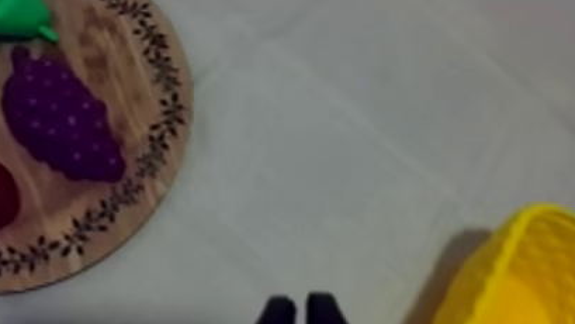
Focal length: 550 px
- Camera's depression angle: 59 deg
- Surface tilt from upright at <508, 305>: 86 deg
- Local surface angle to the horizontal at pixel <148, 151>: 6 deg
